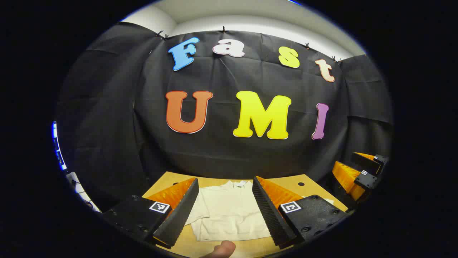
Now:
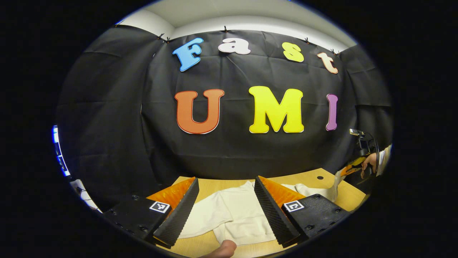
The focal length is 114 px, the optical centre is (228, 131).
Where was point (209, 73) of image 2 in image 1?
[200, 74]
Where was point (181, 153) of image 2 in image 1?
[168, 150]
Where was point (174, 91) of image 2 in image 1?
[166, 90]
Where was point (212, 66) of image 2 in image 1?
[204, 67]
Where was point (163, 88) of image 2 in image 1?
[155, 87]
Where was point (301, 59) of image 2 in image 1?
[296, 65]
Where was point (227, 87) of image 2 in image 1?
[216, 89]
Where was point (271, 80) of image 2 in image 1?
[260, 85]
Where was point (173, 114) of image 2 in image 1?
[163, 112]
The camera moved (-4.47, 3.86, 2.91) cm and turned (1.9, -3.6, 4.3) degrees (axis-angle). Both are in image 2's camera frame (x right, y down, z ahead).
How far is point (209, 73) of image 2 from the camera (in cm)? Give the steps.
In image 1: (200, 74)
Lens distortion: too large to triangulate
Depth by eye ~ 63.0 cm
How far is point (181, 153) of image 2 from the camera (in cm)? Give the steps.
In image 1: (168, 150)
Lens distortion: too large to triangulate
Depth by eye ~ 65.7 cm
